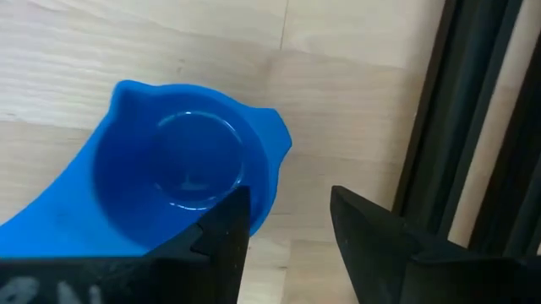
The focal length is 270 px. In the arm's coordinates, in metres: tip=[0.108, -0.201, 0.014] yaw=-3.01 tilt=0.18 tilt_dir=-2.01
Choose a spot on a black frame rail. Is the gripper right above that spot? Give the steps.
Black frame rail: at (457, 127)
Spot straight below the gripper: (284, 174)
Gap right in the picture ≈ 0.081 m
Gap up in the picture ≈ 0.026 m
Picture right, in the arm's axes = (cos(yaw), sin(yaw)) = (cos(-3.01), sin(-3.01)) = (-0.991, -0.131)
Picture up, in the arm's axes = (-sin(yaw), cos(yaw)) = (0.131, -0.991)
Move = gap right × picture right + gap up × picture up = 0.081 × (-0.991, -0.131) + 0.026 × (0.131, -0.991) = (-0.077, -0.036) m
Target = tip + move = (0.108, -0.201) + (-0.077, -0.036) = (0.031, -0.237) m
Length of the move = √((-0.077)² + (-0.036)²) = 0.085 m
Lined up (within 0.02 m)? 0.085 ≥ 0.02, so no
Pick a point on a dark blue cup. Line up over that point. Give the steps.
Dark blue cup: at (173, 172)
Spot straight below the gripper: (284, 174)
Gap right in the picture ≈ -0.052 m
Gap up in the picture ≈ 0.005 m
Picture right, in the arm's axes = (cos(yaw), sin(yaw)) = (cos(-3.01), sin(-3.01)) = (-0.991, -0.131)
Picture up, in the arm's axes = (-sin(yaw), cos(yaw)) = (0.131, -0.991)
Move = gap right × picture right + gap up × picture up = -0.052 × (-0.991, -0.131) + 0.005 × (0.131, -0.991) = (0.052, 0.002) m
Target = tip + move = (0.108, -0.201) + (0.052, 0.002) = (0.160, -0.199) m
Length of the move = √(0.052² + 0.002²) = 0.052 m
Lined up already (within 0.02 m)? 0.052 ≥ 0.02, so no
